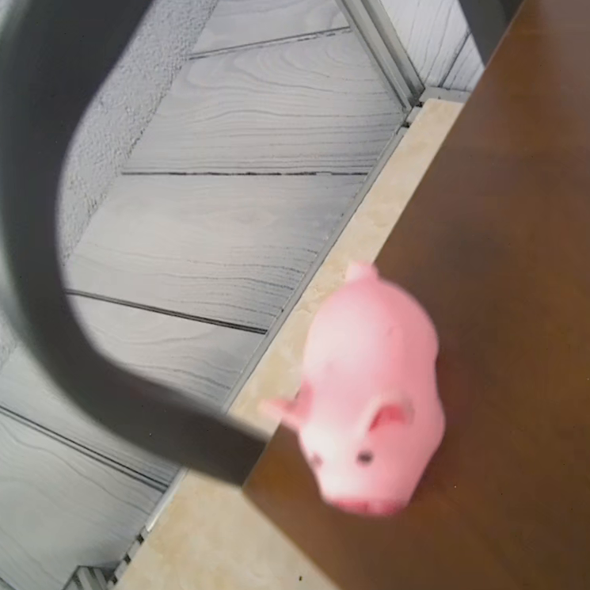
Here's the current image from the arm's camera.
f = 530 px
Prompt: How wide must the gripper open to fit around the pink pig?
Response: 3.3 cm

